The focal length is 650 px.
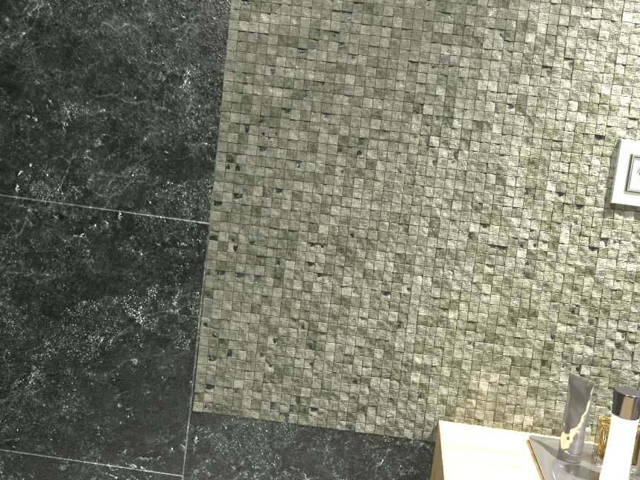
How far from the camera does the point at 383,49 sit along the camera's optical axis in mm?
1293

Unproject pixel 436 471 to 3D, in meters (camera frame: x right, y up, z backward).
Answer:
(0.23, -0.45, -1.26)

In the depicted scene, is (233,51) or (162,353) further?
(162,353)

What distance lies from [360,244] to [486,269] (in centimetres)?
27

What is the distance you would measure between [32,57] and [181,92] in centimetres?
31

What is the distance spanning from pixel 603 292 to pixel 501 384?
0.92 ft

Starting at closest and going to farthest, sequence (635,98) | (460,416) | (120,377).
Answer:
(635,98) → (460,416) → (120,377)

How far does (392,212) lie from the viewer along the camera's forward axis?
4.35 feet

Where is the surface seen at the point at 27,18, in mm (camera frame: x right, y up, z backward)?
(-591, 452, -1394)

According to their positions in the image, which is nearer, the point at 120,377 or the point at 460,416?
the point at 460,416

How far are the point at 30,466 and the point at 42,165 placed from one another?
2.14ft

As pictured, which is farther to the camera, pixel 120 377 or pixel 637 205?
pixel 120 377

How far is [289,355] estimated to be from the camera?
1.39m

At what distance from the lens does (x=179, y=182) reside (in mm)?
1385

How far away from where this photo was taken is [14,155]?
1429mm

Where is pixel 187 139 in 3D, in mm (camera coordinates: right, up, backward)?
(-269, 208, -1373)

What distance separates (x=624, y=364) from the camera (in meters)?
1.29

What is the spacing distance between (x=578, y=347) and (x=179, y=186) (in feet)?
2.91

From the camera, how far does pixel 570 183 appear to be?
1264 millimetres

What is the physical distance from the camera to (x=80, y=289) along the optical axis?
1440 millimetres

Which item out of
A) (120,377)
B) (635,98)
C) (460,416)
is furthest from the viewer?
(120,377)

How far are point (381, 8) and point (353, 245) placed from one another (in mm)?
479

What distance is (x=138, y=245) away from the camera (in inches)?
55.6
